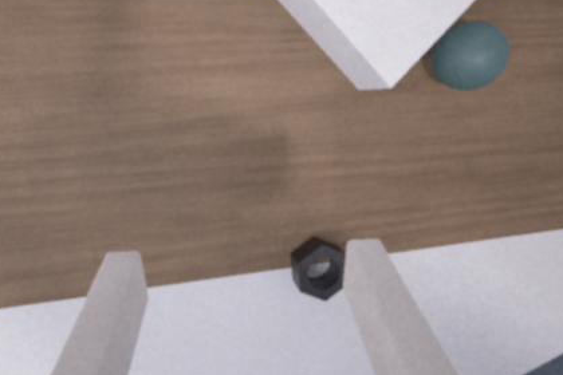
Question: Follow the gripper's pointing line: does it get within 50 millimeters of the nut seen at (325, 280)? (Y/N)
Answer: N

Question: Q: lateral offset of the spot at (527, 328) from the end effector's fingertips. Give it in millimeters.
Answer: right 217 millimeters

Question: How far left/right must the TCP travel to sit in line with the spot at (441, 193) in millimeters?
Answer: right 137 millimeters

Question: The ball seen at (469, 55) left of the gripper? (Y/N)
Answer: N

